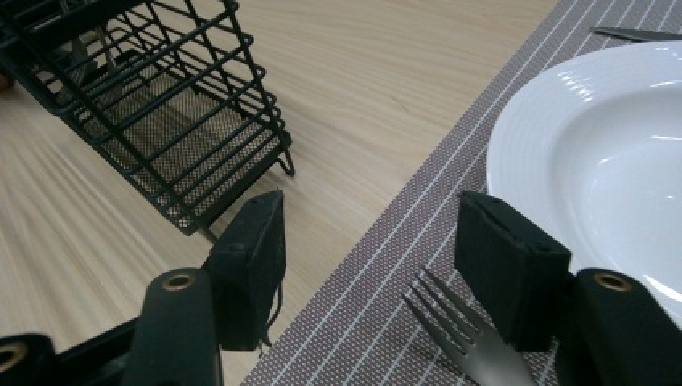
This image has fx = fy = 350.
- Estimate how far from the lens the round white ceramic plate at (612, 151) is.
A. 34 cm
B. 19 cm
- B. 19 cm
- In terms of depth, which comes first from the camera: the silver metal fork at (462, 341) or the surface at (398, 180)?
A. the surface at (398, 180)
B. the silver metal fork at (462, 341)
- B. the silver metal fork at (462, 341)
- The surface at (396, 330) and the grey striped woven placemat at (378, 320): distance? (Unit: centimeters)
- 1 cm
